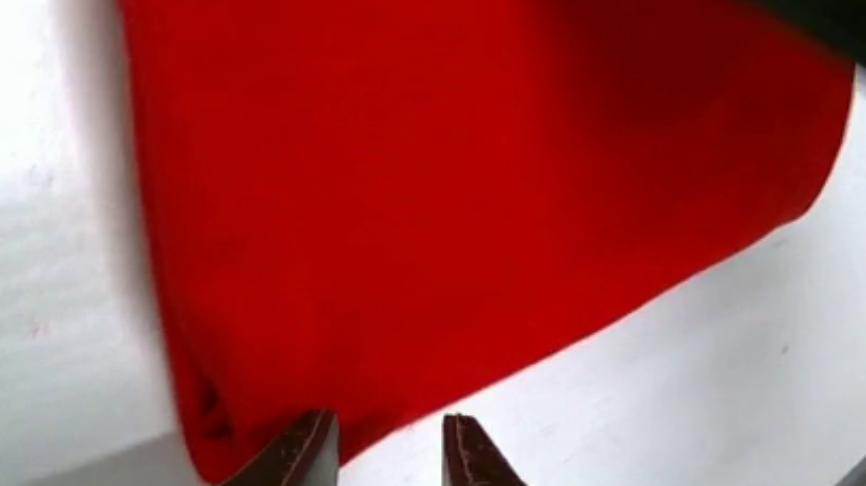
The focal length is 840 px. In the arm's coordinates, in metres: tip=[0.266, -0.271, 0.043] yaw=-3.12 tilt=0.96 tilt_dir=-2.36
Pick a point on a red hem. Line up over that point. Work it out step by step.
Red hem: at (374, 425)
Spot straight below the gripper: (297, 397)
Error right in the image ≈ 0.022 m
Error up in the image ≈ -0.012 m
Image right, in the arm's axes = (cos(yaw), sin(yaw)) = (cos(-3.12), sin(-3.12)) = (-1.000, -0.022)
Image up, in the arm's axes = (-sin(yaw), cos(yaw)) = (0.022, -1.000)
Move = error right · image right + error up · image up = 0.022 · (-1.000, -0.022) + (-0.012) · (0.022, -1.000) = (-0.022, 0.012) m
Goal = tip + move = (0.266, -0.271) + (-0.022, 0.012) = (0.244, -0.259) m
Distance to move = √((-0.022)² + 0.012²) = 0.025 m
Already lined up (within 0.02 m)? 0.025 ≥ 0.02, so no
